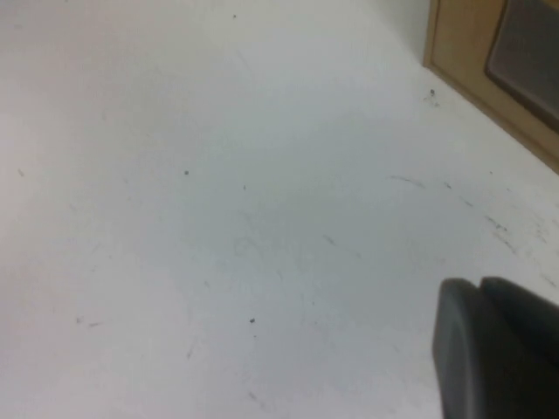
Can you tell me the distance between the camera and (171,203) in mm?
378

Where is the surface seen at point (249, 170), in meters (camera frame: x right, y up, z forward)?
(-0.017, 0.033, 0.382)

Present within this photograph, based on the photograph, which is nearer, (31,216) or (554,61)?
(554,61)

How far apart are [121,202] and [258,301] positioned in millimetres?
129

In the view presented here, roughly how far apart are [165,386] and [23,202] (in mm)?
184

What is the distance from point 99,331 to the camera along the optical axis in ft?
1.114

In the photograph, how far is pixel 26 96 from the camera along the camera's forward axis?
0.448 m

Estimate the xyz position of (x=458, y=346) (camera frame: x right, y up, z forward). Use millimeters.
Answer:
(35, -25, 100)

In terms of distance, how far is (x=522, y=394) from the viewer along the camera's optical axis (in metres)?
0.069

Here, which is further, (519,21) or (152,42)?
(152,42)

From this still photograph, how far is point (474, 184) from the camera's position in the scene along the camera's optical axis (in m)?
0.353

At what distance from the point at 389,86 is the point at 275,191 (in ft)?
0.399

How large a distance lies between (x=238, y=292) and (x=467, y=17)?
0.221m

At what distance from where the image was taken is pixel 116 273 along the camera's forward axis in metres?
0.357

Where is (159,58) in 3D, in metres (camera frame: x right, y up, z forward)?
(-0.095, 0.133, 0.447)

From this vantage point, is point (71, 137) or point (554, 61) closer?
point (554, 61)

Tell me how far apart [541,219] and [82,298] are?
0.986 feet

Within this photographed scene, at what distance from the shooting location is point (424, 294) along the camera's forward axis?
324mm

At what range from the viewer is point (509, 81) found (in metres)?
0.320

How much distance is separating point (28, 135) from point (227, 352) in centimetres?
24.8

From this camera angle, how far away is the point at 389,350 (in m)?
0.311
